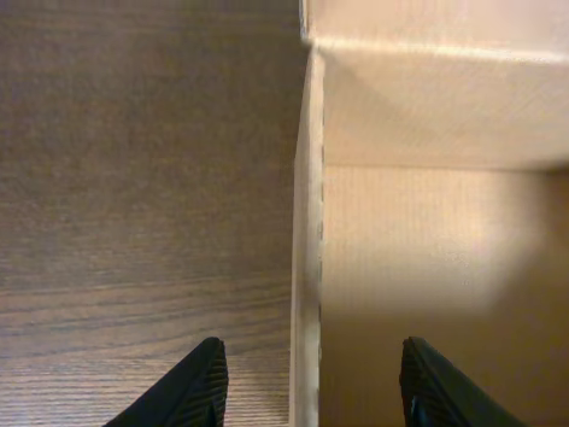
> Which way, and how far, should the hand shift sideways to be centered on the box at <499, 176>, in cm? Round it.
10 to the right
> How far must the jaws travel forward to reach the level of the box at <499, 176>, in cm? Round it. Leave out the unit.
13
